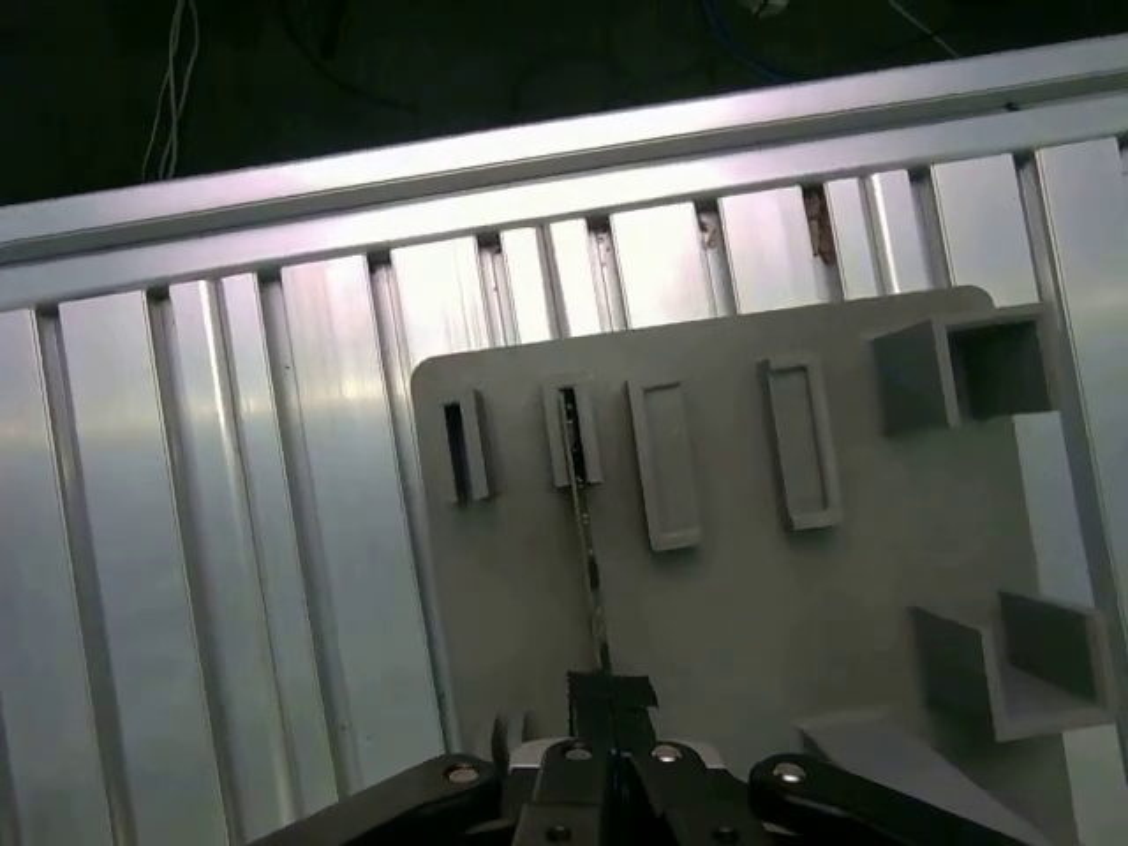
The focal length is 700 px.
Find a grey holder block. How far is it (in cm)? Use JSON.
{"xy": [1031, 677], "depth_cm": 22.8}
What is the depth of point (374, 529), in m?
0.247
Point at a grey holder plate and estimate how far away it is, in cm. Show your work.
Pixel: (772, 533)
Edges: (445, 637), (1034, 562)
Span in the image = sqrt((1034 - 445)^2 + (637 - 562)^2) = 594 px
Actual span: about 20.7 cm
Depth = focal length * actual span / span in the image = 700 * 20.7 / 594 = 24.4 cm
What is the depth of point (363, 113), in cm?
108.9
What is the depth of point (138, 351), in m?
0.247
